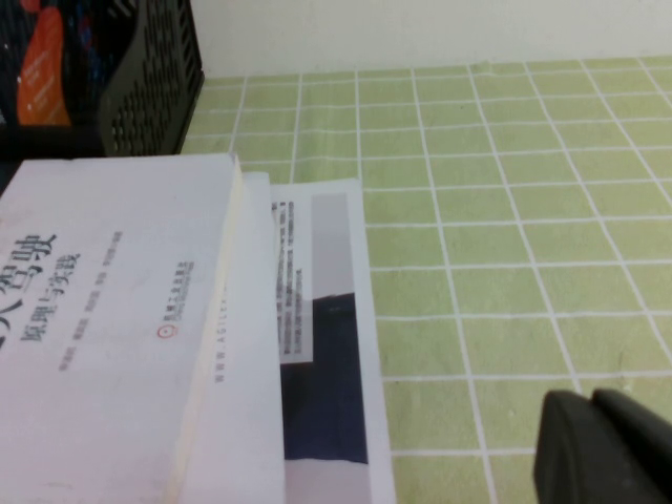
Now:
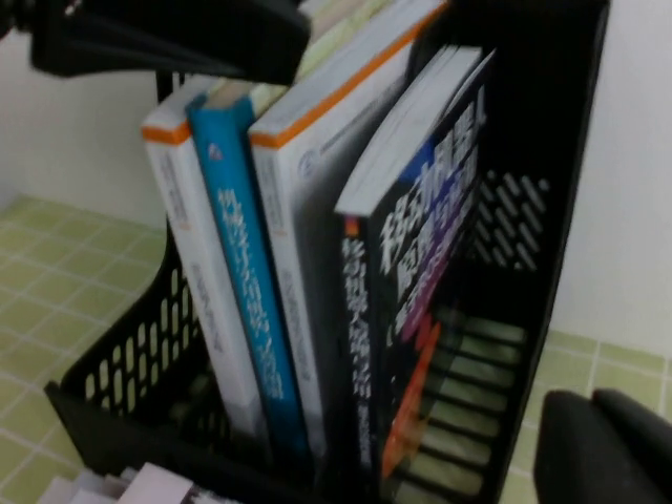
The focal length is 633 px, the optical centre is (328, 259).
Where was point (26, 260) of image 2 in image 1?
out of view
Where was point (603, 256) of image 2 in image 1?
out of view
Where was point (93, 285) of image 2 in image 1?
out of view
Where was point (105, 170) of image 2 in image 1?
out of view
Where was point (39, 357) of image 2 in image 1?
out of view
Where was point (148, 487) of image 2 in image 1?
out of view
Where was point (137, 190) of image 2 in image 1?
out of view
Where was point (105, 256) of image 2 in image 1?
out of view
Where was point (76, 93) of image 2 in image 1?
out of view
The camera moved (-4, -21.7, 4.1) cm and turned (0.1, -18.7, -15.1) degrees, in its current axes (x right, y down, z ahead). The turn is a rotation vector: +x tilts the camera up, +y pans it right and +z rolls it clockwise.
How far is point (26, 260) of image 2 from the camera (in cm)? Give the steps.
Match in image 1: out of view, so can't triangulate
Depth ≈ 64.3 cm
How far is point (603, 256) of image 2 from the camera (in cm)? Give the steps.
Match in image 1: out of view, so can't triangulate
Depth ≈ 44.9 cm
